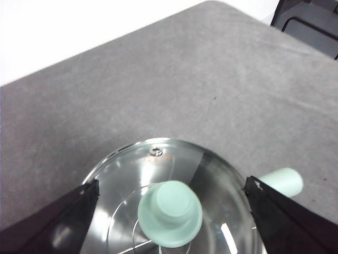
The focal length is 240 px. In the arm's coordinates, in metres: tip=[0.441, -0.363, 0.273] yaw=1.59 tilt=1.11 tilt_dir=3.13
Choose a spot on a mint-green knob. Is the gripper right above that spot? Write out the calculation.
Mint-green knob: at (170, 213)
Going straight down, the gripper lands at: (168, 229)
Gap right in the picture ≈ 0.001 m
Gap up in the picture ≈ 0.006 m
Picture right, in the arm's axes = (cos(yaw), sin(yaw)) = (cos(1.59), sin(1.59)) = (-0.019, 1.000)
Picture up, in the arm's axes = (-sin(yaw), cos(yaw)) = (-1.000, -0.019)
Move = gap right * picture right + gap up * picture up = 0.001 * (-0.019, 1.000) + 0.006 * (-1.000, -0.019) = (-0.006, 0.001) m
New position = tip + move = (0.441, -0.363) + (-0.006, 0.001) = (0.435, -0.362) m
Distance to move = sqrt((-0.006)^2 + 0.001^2) = 0.006 m
Lined up (within 0.02 m)? 0.006 < 0.02, so yes
